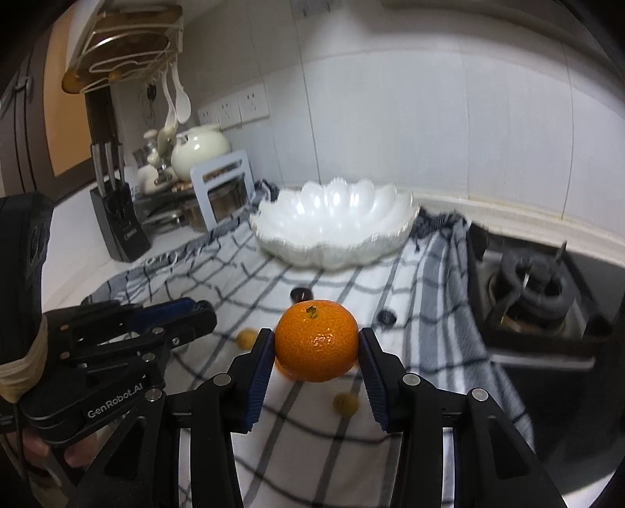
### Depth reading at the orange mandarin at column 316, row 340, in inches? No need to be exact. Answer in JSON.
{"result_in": 4}

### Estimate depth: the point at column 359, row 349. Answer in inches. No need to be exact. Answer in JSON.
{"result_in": 4}

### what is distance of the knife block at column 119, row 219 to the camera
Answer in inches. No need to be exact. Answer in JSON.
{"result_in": 18}

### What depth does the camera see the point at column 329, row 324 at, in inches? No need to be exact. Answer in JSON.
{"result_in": 4}

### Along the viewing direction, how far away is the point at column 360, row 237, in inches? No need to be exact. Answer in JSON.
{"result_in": 16}

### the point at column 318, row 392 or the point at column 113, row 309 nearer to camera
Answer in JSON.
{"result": "point at column 113, row 309"}

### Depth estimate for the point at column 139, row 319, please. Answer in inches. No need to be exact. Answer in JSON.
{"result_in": 5}

